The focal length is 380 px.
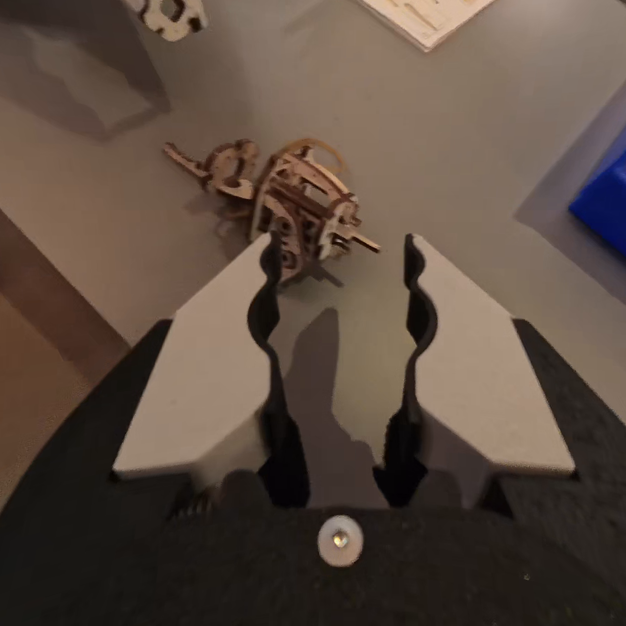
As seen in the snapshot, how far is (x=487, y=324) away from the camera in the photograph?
0.289 feet

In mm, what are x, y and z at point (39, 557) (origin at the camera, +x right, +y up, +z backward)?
(-36, -32, -59)

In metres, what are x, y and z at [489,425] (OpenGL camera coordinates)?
(0.032, -0.020, -0.068)

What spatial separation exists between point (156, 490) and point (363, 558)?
0.03 metres

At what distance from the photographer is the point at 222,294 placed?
104 millimetres

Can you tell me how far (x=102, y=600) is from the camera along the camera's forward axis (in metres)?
0.05

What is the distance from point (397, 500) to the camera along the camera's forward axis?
17.0 cm

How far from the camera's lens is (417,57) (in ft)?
0.89

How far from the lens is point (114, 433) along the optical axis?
73 millimetres

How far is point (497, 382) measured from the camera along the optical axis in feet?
0.24

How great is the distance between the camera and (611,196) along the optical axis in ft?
0.67

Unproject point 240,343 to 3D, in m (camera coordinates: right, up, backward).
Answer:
(-0.015, -0.006, -0.089)

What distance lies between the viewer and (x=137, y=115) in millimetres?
214

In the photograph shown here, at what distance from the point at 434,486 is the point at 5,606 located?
0.187ft
